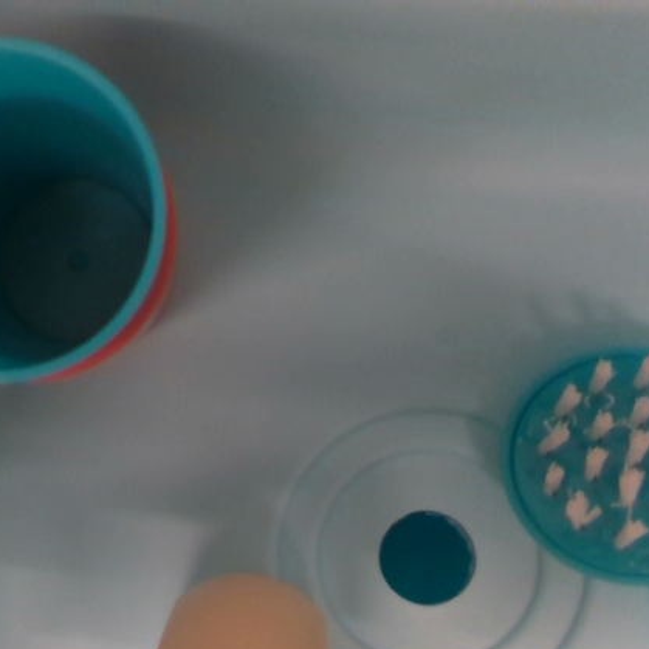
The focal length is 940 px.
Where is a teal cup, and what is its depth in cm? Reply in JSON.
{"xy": [3, 233], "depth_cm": 16.8}
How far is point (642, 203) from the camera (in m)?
0.179
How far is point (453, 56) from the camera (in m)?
0.153
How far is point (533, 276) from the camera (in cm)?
18.0
